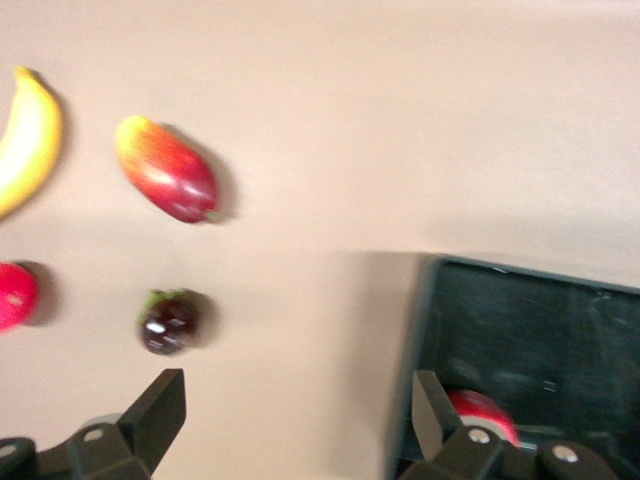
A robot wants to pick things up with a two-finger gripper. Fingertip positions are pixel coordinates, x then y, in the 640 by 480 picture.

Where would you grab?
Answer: [[150, 207], [196, 137]]

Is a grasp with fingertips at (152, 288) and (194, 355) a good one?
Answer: Yes

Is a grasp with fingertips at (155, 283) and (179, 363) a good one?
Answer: Yes

